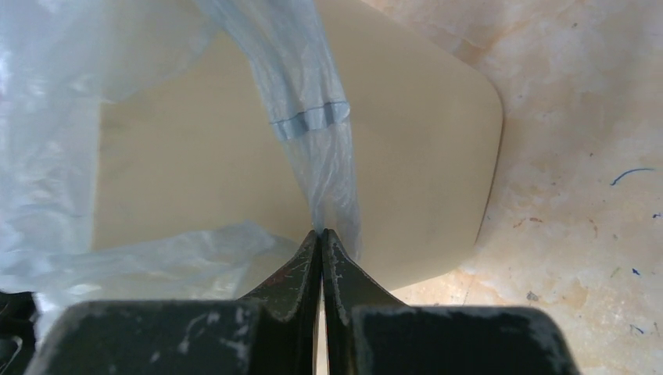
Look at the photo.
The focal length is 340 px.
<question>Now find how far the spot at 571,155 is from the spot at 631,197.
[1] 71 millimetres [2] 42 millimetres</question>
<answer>2</answer>
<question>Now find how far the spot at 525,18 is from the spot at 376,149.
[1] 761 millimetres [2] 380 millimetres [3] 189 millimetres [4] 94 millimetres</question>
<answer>3</answer>
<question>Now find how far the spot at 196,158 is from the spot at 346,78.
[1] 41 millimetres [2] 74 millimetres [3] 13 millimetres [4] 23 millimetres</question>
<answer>2</answer>
